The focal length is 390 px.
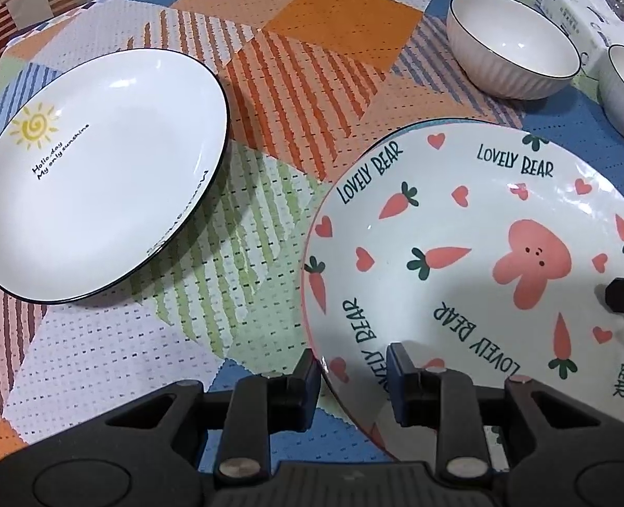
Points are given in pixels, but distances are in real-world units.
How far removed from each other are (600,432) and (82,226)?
27.4 centimetres

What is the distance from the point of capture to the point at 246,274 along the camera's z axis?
220 mm

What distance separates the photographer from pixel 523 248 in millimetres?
191

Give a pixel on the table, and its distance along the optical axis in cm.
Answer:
(263,256), 22.4 cm

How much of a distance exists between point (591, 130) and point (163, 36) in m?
0.411

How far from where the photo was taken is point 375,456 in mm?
180

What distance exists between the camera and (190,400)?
8.5cm

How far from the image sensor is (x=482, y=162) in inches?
8.02

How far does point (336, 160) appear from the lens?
25.1cm

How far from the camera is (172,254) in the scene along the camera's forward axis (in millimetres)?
223

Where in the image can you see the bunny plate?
(481, 267)

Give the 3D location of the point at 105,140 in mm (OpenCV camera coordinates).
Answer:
(-154, -83, 248)

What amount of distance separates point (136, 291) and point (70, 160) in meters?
0.120

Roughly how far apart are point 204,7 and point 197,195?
253 mm

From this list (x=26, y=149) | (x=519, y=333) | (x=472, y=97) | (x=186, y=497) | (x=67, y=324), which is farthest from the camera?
(x=472, y=97)

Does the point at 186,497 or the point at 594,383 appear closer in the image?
the point at 186,497

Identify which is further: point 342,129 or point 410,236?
point 342,129

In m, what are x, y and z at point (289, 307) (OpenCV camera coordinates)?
(-0.012, 0.029, 0.213)

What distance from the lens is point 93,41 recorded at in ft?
1.015

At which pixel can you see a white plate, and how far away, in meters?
[97,173], 0.239 meters
